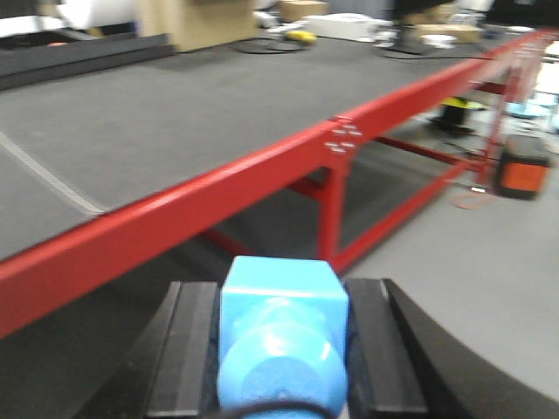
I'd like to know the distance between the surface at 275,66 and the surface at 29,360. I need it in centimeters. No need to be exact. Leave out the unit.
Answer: 128
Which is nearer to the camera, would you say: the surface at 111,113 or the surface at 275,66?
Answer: surface at 111,113
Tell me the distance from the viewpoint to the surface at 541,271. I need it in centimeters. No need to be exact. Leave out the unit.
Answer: 180
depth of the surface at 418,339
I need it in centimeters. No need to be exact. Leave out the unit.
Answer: 9
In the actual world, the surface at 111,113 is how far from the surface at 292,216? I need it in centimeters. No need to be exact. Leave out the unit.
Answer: 118
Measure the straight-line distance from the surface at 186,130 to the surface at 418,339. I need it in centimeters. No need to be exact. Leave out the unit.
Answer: 98
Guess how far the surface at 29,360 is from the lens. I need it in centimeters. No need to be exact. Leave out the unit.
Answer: 144
